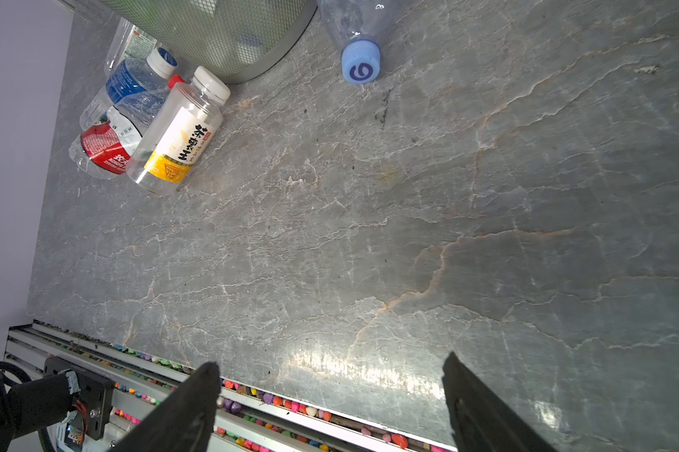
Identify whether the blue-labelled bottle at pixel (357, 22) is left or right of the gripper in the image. right
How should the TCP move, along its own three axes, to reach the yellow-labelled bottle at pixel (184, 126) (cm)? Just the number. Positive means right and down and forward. (-16.2, -4.8, +25.4)
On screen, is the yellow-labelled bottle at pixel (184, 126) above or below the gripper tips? above
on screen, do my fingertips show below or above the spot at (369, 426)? above
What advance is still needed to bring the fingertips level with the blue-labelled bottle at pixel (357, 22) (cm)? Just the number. 20.8
